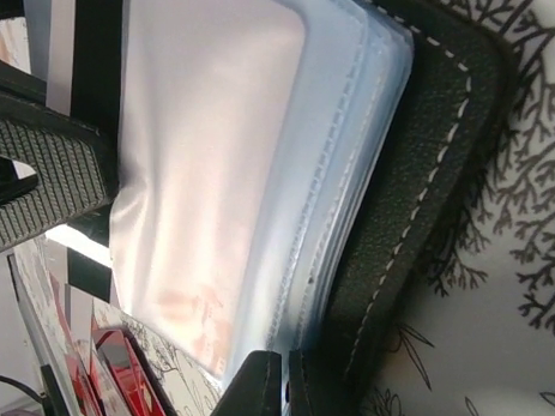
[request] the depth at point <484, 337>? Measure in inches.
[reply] About 2.6 in from the camera.
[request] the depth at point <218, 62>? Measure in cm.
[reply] The camera is 8.4 cm from point <218, 62>.
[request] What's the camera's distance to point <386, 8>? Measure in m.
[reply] I'd say 0.064 m.
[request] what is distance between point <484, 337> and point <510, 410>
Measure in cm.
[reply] My estimate is 1.0 cm.
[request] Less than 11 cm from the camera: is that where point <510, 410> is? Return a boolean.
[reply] True
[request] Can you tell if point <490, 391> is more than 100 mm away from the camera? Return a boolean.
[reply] False
